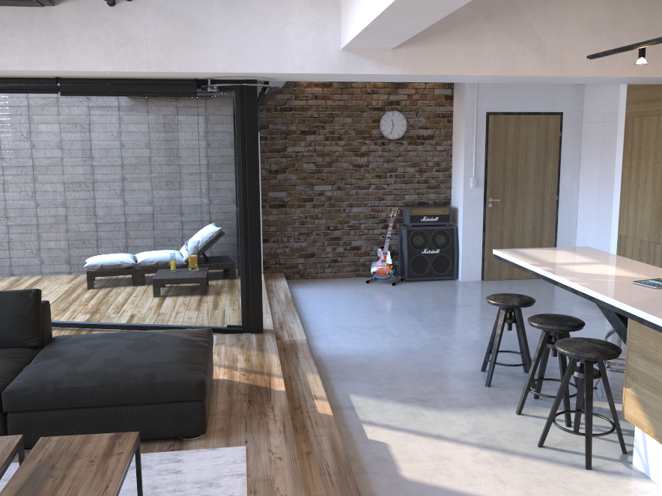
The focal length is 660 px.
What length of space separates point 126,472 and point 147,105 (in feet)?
11.7

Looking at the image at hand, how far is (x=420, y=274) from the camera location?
8.48 m

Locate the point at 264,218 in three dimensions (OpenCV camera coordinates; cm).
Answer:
(-84, -38, 847)

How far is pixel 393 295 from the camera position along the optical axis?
7.70m

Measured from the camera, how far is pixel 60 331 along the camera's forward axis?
5.77m

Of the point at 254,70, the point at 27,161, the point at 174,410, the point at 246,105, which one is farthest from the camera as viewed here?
the point at 27,161

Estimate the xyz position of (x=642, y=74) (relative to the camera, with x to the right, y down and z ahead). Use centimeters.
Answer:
(241, -134, 509)

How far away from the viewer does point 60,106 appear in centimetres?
551

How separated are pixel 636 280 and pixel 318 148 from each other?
5.05 metres

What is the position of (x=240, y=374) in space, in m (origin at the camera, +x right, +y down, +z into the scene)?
(-0.62, 0.86, 4.54)

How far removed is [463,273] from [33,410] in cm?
601

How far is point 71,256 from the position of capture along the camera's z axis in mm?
5706

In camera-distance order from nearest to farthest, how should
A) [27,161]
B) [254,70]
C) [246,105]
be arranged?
[254,70]
[246,105]
[27,161]

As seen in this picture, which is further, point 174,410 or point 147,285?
point 147,285

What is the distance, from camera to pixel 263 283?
7.46m

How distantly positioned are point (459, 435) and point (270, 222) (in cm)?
495

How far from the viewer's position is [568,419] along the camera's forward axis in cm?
412

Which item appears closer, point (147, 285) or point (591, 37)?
point (591, 37)

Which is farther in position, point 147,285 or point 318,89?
point 318,89

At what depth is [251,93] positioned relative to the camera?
17.1 feet

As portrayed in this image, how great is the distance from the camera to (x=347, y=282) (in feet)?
27.8

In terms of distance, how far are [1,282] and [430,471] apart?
13.8 feet

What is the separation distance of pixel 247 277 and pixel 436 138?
4126mm
